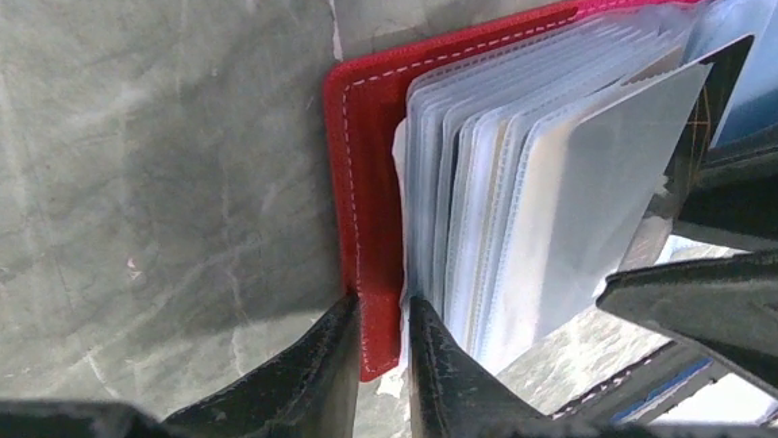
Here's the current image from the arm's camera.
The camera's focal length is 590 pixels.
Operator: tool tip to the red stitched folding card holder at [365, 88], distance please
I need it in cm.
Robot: 6.0
